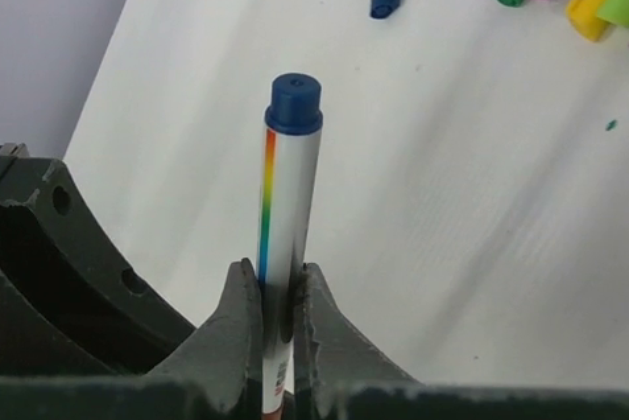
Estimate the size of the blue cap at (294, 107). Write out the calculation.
True span ~ 1.1 cm
Opposite edges: (294, 73), (294, 135)
Span in pixels = 135 - 73 = 62 px
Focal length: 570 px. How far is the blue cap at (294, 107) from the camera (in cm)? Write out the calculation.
Distance from the camera = focal length * true span / span in pixels = 570 * 1.1 / 62 = 10.1 cm
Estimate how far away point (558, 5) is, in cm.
21.3
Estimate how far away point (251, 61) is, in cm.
38.7
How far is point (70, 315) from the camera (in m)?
0.15
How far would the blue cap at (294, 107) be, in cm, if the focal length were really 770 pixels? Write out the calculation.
Distance from the camera = focal length * true span / span in pixels = 770 * 1.1 / 62 = 13.7 cm
